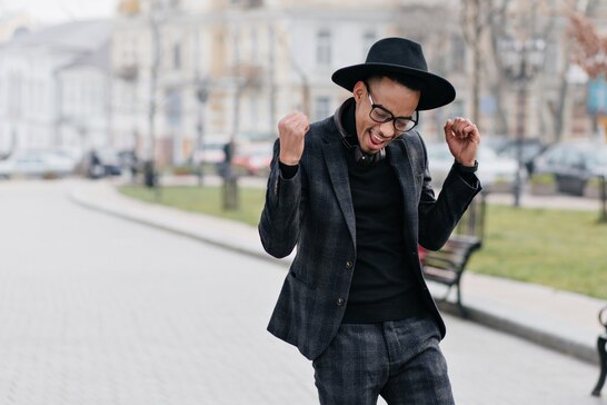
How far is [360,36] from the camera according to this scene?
7038 centimetres

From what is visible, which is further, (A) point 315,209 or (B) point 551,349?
(B) point 551,349

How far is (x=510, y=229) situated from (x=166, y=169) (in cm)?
4127

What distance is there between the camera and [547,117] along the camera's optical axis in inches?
2665

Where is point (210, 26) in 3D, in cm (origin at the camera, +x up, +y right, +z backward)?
(928, -489, -7313)

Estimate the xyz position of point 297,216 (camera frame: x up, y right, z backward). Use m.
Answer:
(-0.04, -0.02, -4.04)

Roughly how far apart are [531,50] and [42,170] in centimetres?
3798

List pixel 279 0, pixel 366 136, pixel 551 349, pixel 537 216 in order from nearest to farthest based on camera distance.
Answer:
pixel 366 136
pixel 551 349
pixel 537 216
pixel 279 0

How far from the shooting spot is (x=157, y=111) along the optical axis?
7563 cm

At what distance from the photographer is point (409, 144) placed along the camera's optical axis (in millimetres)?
4336

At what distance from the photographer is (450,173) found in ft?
14.5

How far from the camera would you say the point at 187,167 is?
5734cm

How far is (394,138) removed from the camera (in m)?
4.13

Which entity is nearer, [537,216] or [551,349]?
[551,349]

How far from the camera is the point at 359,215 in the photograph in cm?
421

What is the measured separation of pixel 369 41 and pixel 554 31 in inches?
399

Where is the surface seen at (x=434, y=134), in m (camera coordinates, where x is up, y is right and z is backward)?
(3.34, 6.37, -67.75)

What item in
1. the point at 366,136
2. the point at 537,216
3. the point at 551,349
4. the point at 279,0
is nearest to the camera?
the point at 366,136

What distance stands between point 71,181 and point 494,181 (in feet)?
88.6

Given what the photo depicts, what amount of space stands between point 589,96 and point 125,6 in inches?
1148

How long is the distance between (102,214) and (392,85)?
92.3 ft

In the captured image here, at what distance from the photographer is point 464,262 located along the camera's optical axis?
1216 centimetres

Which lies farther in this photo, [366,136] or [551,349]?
[551,349]
